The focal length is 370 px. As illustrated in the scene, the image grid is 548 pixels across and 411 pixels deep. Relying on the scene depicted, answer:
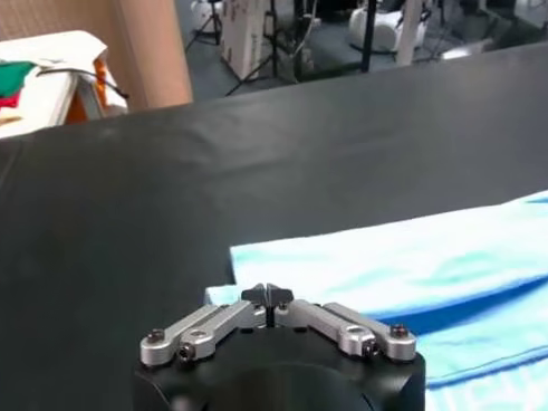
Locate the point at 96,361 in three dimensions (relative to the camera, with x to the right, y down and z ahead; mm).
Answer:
(-127, 111, 253)

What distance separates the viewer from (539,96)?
517mm

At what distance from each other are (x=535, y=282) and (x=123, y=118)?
0.52m

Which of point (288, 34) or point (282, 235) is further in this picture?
point (288, 34)

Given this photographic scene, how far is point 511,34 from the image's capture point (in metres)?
2.03

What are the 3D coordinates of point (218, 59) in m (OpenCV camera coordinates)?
(-0.466, -1.207, 3.011)

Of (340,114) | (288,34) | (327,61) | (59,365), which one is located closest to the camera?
(59,365)

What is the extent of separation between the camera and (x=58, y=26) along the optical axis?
4.691ft

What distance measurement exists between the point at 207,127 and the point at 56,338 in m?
0.32

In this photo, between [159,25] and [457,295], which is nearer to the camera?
[457,295]

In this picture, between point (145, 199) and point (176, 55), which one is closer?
point (145, 199)

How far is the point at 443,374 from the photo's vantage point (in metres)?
0.25

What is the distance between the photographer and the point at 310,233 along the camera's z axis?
0.34 meters

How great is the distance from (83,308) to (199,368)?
0.19 metres

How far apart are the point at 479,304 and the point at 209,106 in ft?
1.40

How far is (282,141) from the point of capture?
1.515ft

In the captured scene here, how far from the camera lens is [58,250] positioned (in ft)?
1.10

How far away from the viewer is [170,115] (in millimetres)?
528

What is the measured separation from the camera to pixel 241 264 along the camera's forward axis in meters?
0.30

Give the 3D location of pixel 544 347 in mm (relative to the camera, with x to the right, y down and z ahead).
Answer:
(170, 90, 240)

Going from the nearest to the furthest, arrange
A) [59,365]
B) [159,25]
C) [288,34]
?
[59,365]
[159,25]
[288,34]

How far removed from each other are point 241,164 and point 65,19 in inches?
58.43

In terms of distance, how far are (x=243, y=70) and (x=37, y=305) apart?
96.99 inches
